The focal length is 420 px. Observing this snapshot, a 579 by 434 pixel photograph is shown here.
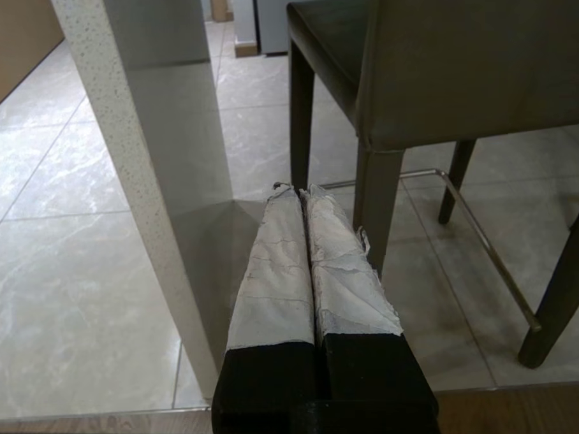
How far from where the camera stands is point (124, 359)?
83.9 cm

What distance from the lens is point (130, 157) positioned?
414 mm

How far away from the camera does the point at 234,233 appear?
112.9 cm

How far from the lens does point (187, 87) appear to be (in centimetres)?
62.5

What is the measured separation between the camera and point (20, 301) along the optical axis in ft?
3.142

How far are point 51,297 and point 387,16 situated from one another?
0.972m

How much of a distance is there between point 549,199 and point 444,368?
657mm

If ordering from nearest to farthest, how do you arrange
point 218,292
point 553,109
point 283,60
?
1. point 553,109
2. point 218,292
3. point 283,60

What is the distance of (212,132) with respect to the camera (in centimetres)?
86.3

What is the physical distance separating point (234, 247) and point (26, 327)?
1.709ft

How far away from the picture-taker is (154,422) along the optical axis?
2.440ft

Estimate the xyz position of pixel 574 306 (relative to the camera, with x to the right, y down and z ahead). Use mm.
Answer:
(458, 144, 691)

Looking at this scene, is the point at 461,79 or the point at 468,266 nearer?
the point at 461,79

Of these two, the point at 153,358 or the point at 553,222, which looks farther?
the point at 553,222

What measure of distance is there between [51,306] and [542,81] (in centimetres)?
102.6

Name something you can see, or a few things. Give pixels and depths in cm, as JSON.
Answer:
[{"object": "wooden floor strip", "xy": [557, 404], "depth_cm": 76.6}, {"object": "grey stool", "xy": [493, 60], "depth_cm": 39.0}]

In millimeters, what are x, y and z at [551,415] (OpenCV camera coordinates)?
(461, 351, 751)

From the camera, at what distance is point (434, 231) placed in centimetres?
111.0
